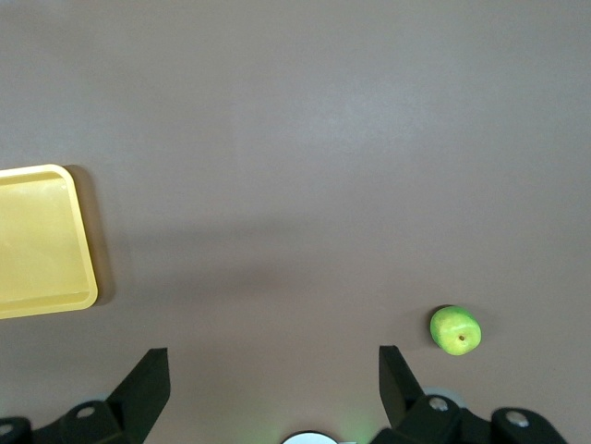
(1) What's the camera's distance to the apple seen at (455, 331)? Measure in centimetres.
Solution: 60.1 centimetres
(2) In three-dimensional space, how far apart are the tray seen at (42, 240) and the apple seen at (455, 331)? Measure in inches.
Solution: 30.0 inches
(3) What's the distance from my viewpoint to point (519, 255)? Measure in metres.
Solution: 0.644 metres
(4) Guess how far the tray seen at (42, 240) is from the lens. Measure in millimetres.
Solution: 660 millimetres
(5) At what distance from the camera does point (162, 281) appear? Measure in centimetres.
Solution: 67.0 centimetres
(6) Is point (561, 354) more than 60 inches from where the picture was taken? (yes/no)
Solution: no
